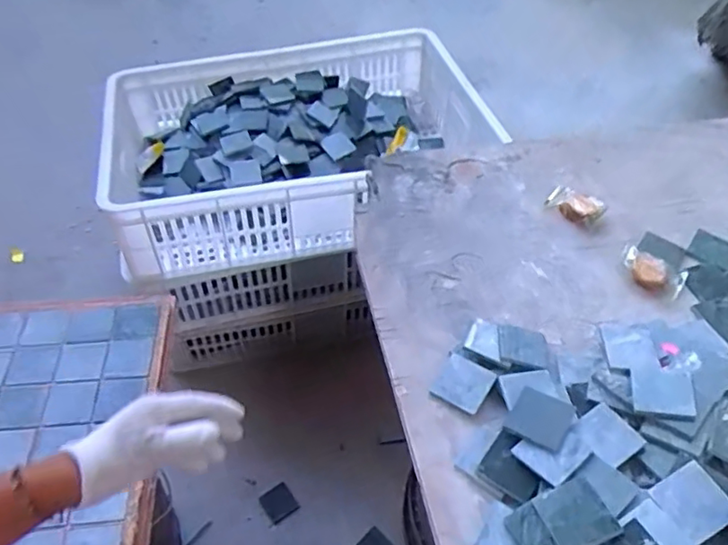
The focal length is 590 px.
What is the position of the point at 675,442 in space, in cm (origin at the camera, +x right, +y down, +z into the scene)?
(27.5, 15.0, 51.9)

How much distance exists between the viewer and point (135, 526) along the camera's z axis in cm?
56.3

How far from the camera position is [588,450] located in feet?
1.70

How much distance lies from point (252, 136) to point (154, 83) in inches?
7.77

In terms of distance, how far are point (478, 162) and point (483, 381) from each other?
348mm

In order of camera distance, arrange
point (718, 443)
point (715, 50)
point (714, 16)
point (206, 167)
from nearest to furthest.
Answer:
point (718, 443), point (206, 167), point (714, 16), point (715, 50)

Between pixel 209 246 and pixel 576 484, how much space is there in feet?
2.02

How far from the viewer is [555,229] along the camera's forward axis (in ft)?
2.46

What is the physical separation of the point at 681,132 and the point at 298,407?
818 millimetres

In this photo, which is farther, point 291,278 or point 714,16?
point 714,16

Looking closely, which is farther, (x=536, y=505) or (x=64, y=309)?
(x=64, y=309)

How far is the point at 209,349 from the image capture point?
1.12m

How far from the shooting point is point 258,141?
3.216ft

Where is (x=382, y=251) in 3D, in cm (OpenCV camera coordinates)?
(2.2, -2.5, 70.4)

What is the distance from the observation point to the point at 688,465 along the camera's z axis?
494mm

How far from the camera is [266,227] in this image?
896mm

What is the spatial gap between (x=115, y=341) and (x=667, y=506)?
0.58 m

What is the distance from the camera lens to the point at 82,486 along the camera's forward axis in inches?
17.16

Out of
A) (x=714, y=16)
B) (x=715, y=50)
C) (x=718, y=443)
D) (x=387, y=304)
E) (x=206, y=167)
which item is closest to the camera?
(x=718, y=443)

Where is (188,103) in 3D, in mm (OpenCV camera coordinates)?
(-321, -309, 1076)

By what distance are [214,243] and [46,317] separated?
0.27m

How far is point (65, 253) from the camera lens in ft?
4.30

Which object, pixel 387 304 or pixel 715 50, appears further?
pixel 715 50
